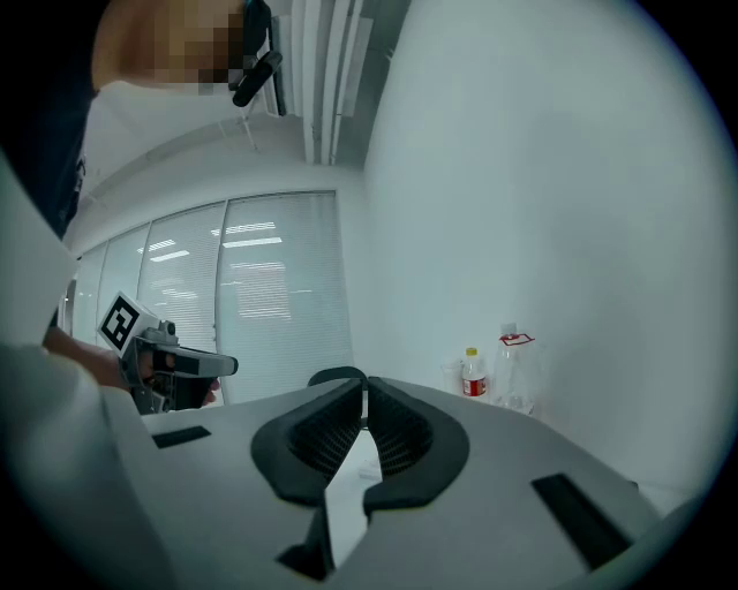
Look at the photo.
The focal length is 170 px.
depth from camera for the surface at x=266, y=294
1.28 meters.
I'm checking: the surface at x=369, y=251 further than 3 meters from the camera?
Nope.
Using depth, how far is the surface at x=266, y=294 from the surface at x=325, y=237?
0.69 meters.
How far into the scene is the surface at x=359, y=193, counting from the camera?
1.61 meters.
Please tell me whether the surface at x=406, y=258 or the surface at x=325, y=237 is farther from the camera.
The surface at x=325, y=237.
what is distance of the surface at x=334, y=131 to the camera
1.24 meters.
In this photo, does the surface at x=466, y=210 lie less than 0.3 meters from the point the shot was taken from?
Nope.
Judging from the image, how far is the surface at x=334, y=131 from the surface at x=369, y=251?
1.18 meters.
